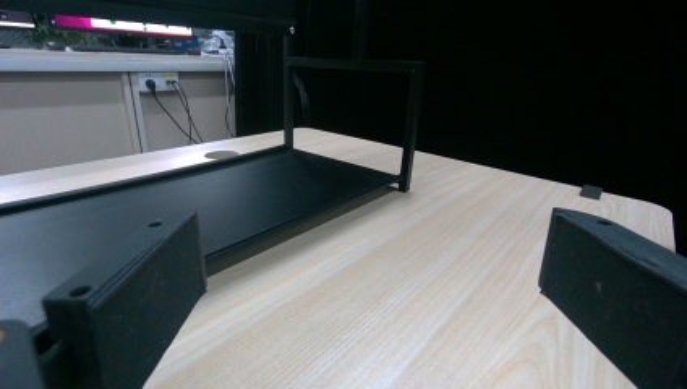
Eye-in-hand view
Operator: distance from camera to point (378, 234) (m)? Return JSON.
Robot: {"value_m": 0.33}
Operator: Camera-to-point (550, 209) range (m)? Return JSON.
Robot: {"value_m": 0.40}
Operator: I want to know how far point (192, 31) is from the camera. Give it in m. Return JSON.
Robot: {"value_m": 1.93}
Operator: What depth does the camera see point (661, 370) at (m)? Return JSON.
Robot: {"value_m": 0.06}
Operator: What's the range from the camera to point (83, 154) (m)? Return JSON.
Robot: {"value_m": 1.39}
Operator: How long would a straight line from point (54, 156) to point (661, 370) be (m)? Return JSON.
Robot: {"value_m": 1.71}
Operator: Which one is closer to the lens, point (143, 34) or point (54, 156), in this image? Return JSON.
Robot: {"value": "point (54, 156)"}
